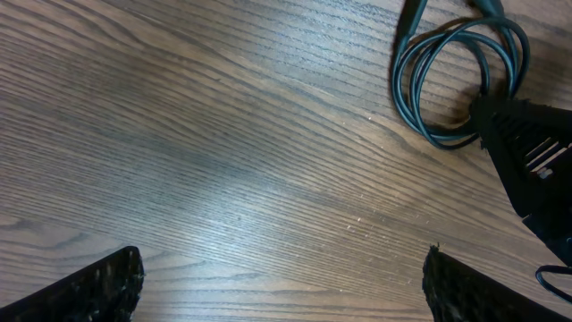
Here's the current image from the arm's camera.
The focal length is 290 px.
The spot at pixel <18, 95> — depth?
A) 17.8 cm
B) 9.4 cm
A) 17.8 cm
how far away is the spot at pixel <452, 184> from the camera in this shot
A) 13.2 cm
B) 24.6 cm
B) 24.6 cm
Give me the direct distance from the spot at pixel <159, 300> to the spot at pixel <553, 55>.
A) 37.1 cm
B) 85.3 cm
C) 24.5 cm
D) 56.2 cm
A) 37.1 cm
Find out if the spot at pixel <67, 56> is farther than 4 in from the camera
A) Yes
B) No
A) Yes
